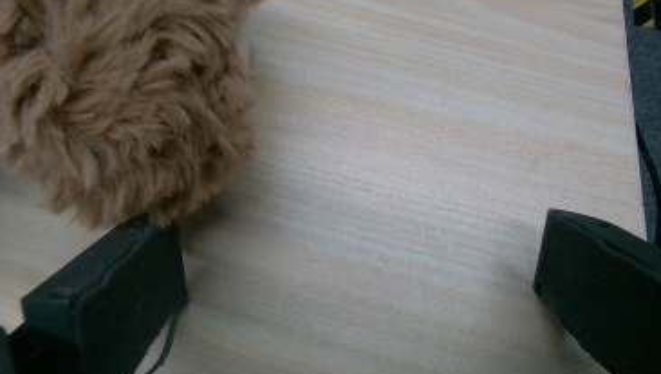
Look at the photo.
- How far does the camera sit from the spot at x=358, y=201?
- 114 millimeters
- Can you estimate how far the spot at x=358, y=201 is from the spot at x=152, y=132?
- 58 millimeters
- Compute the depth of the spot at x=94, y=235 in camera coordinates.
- 108 millimeters
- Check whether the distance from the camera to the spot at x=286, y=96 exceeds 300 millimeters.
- nope
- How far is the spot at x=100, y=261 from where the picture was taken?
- 62 millimeters
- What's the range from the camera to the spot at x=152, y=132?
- 79 millimeters
